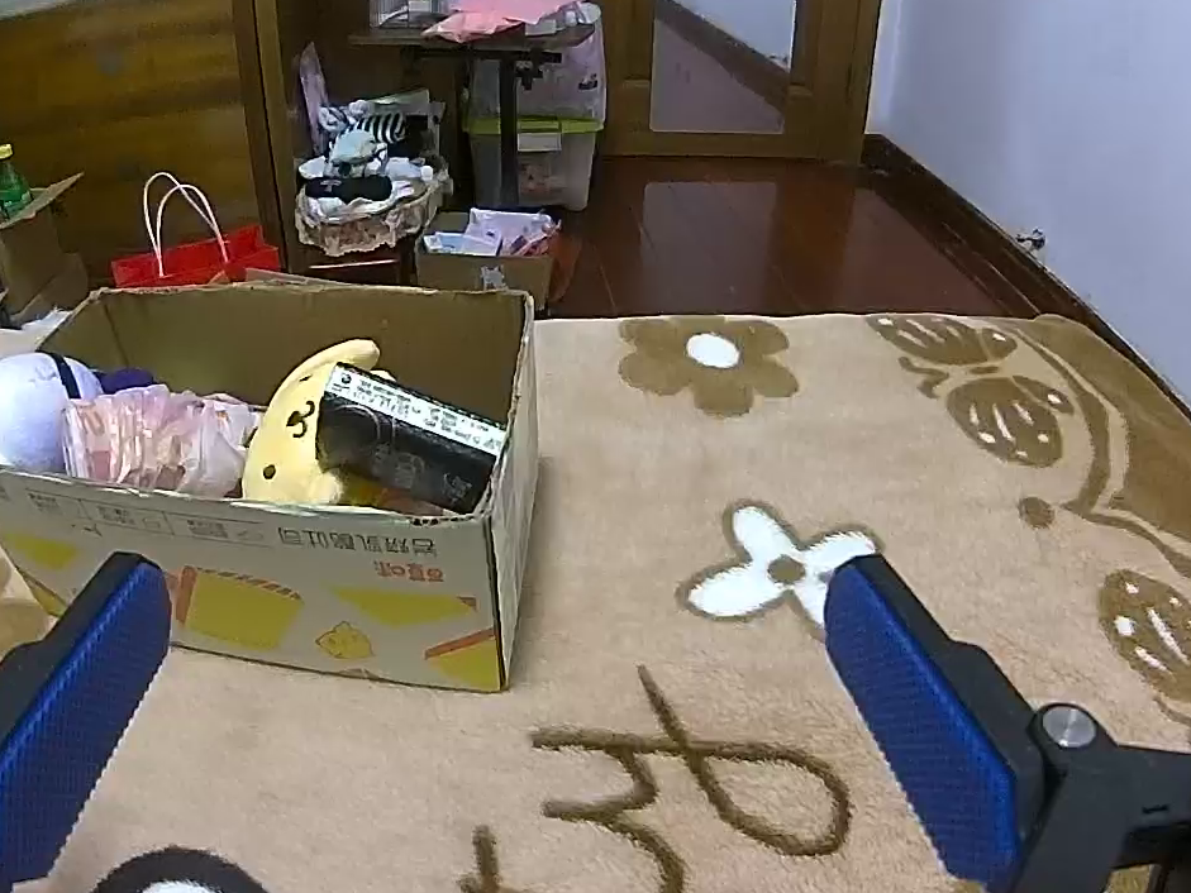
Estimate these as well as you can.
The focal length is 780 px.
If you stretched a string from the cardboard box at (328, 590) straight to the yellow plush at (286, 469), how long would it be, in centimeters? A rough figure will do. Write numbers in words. Five centimetres
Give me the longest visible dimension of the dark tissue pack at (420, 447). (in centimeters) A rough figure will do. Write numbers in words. Six centimetres
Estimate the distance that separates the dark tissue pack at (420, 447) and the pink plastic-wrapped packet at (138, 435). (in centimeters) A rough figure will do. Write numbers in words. Thirteen centimetres
